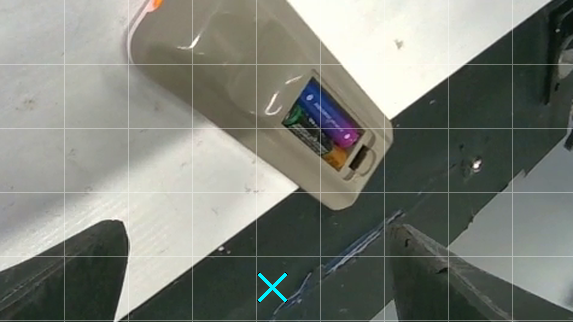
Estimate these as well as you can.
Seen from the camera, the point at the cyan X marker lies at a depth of 26 centimeters.
